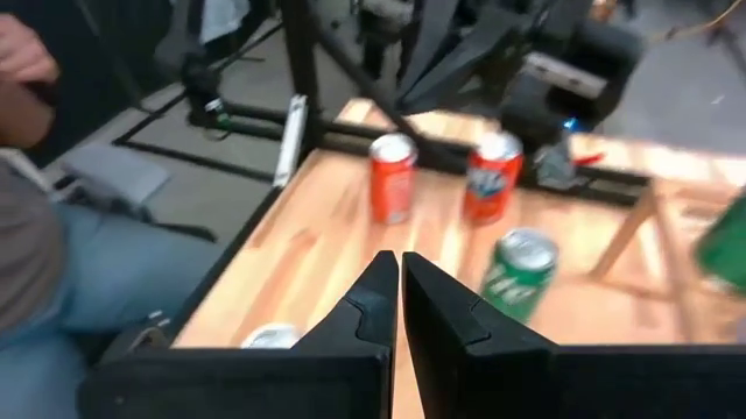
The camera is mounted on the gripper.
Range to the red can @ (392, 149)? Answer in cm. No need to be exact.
50
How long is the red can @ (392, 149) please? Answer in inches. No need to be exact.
5
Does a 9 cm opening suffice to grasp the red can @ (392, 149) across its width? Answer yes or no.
Yes.
